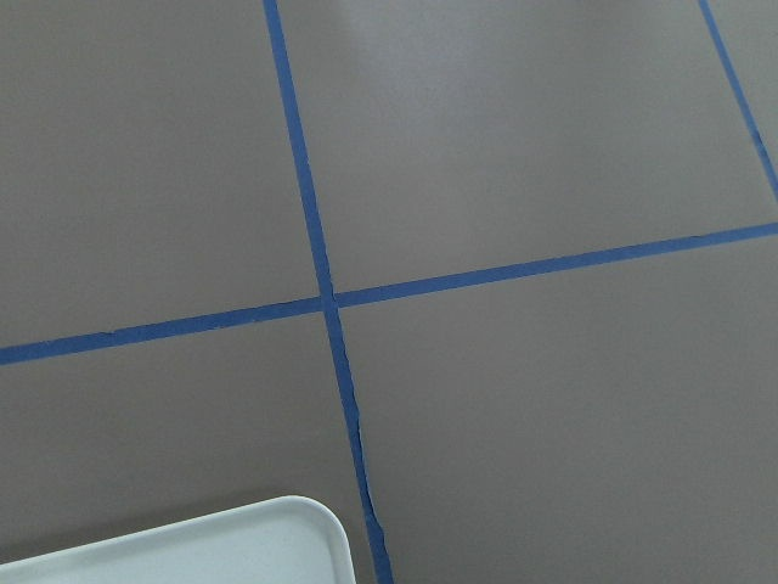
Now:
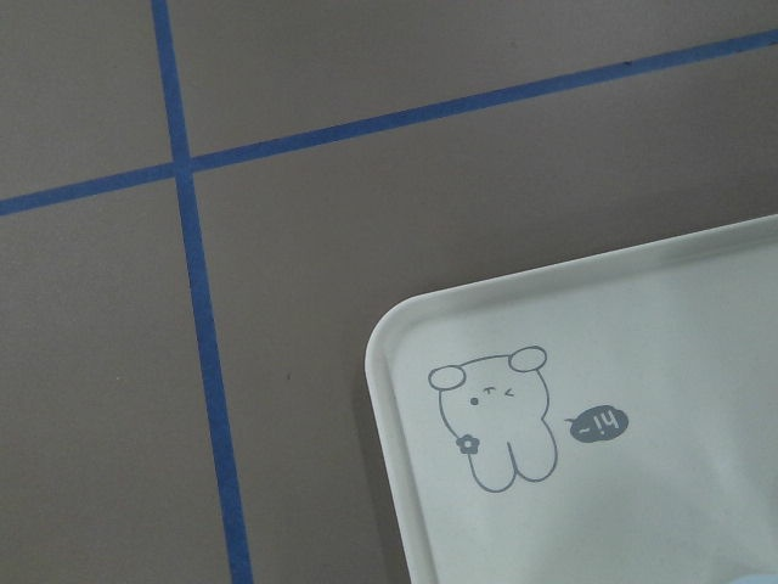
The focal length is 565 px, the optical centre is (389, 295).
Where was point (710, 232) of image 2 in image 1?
[123, 536]
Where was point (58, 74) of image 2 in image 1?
out of view
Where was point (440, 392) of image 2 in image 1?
out of view
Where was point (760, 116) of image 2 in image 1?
[222, 400]
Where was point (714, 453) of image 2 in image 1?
out of view
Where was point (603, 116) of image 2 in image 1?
[65, 393]
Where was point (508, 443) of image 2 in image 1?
out of view
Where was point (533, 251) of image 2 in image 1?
out of view
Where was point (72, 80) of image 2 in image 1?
out of view
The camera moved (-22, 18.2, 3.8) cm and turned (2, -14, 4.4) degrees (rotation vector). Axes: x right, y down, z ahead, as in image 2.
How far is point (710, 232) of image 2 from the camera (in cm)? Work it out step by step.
In image 1: (123, 536)
Lens distortion: small
Without the rotation = (123, 536) rotated by (-2, 14, -4.4) degrees = (292, 554)
Disparity in x = 292 - 710 = -418 px
Pixels from centre = 292 - 389 = -97 px
Depth = (focal length * move right - pixels from centre * move ahead) / disparity = (565 * (-22) - (-97) * 3.8) / (-418) = (-12430 - (-368.6)) / (-418) = -12061.4 / (-418) = 28.9 cm
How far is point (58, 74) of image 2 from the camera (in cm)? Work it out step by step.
In image 1: out of view, so can't triangulate
Estimated depth ~ 34.3 cm
